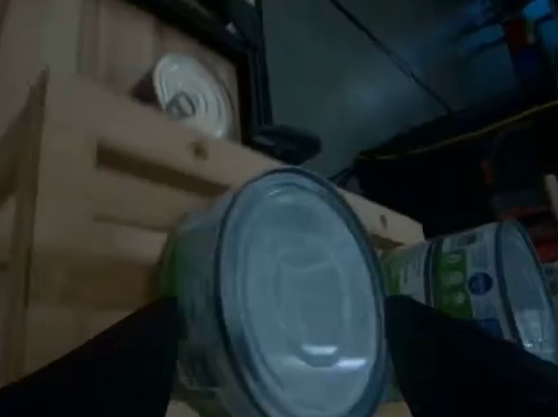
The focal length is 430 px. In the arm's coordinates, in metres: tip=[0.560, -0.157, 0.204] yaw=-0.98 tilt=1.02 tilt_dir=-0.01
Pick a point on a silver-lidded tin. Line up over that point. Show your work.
Silver-lidded tin: at (281, 318)
Spot straight below the gripper: (278, 315)
Error right in the image ≈ 0.001 m
Error up in the image ≈ -0.001 m
Image right, in the arm's axes = (cos(yaw), sin(yaw)) = (cos(-0.98), sin(-0.98)) = (0.557, -0.830)
Image up, in the arm's axes = (-sin(yaw), cos(yaw)) = (0.830, 0.557)
Move = error right × image right + error up × image up = 0.001 × (0.557, -0.830) + (-0.001) × (0.830, 0.557) = (0.000, -0.001) m
Goal = tip + move = (0.560, -0.157) + (0.000, -0.001) = (0.560, -0.158) m
Distance to move = √(0.000² + (-0.001)²) = 0.001 m
Lined up before the move (within 0.02 m)? 0.001 < 0.02, so yes
